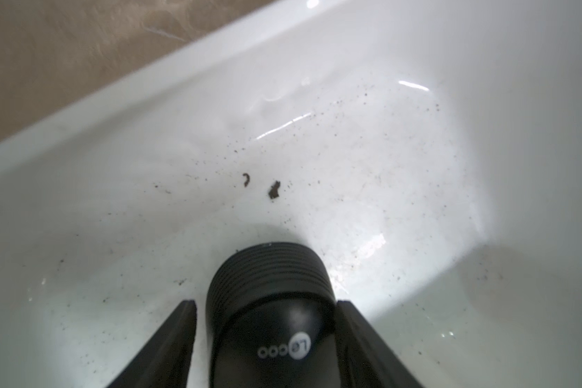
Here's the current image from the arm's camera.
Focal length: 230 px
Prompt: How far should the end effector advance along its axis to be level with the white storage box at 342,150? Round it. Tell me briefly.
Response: Approximately 4 cm.

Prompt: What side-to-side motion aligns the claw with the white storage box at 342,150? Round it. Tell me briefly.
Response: Roughly 3 cm right.

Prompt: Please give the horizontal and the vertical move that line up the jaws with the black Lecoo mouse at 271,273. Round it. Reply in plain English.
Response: Needs 0 cm right and 2 cm up to point at the black Lecoo mouse at 271,273.

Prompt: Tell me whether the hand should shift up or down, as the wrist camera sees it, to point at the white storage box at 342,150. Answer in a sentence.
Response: I'd say up.

